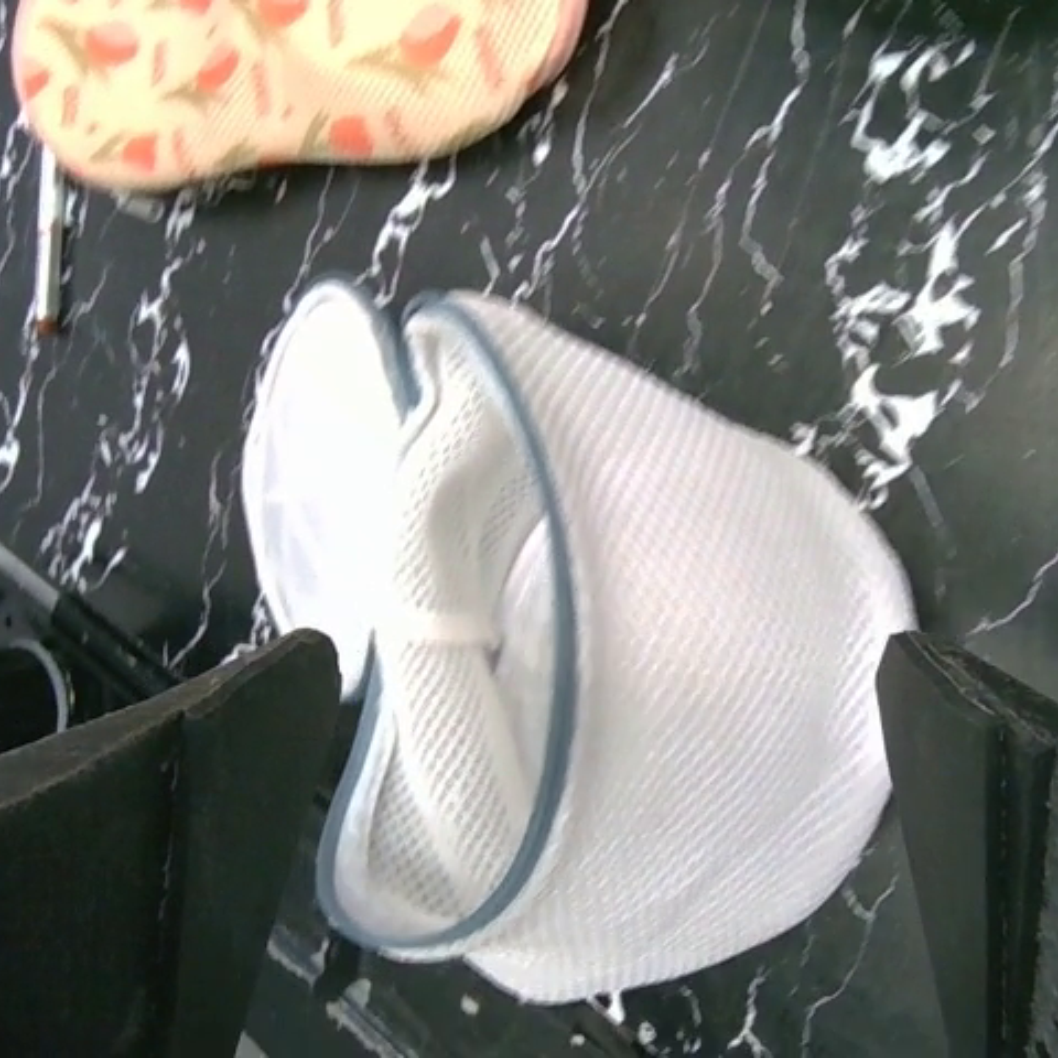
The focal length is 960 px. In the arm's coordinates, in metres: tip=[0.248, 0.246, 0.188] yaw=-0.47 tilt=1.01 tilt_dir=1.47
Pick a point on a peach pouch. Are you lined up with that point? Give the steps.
Peach pouch: pixel (179, 93)
Going straight down, the gripper lands at: (824, 617)
Gap right in the picture ≈ -0.297 m
Gap up in the picture ≈ 0.219 m
Picture right, in the arm's axes = (cos(yaw), sin(yaw)) = (cos(-0.47), sin(-0.47)) = (0.892, -0.453)
Picture up, in the arm's axes = (-sin(yaw), cos(yaw)) = (0.453, 0.892)
Move = gap right × picture right + gap up × picture up = -0.297 × (0.892, -0.453) + 0.219 × (0.453, 0.892) = (-0.166, 0.330) m
New position = tip + move = (0.248, 0.246) + (-0.166, 0.330) = (0.082, 0.576) m
Length of the move = √((-0.166)² + 0.330²) = 0.369 m
Lined up (within 0.02 m)? 0.369 ≥ 0.02, so no
